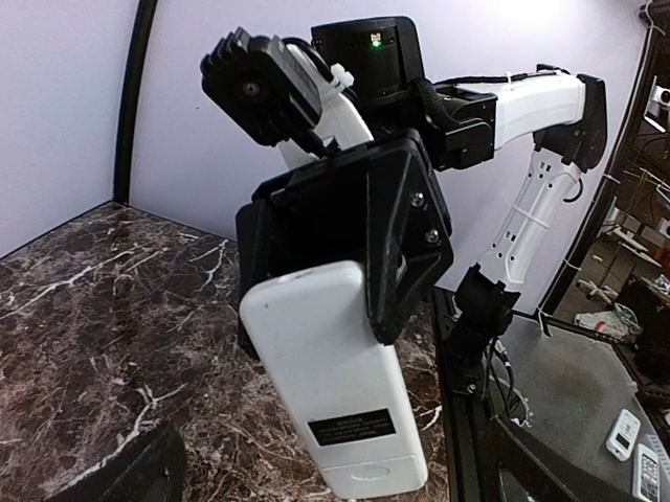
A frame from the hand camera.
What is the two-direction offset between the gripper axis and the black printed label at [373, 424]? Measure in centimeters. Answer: It's 1.8 cm right and 4.2 cm down in the gripper's frame.
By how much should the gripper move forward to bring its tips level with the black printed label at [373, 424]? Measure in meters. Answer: Around 0.040 m forward.
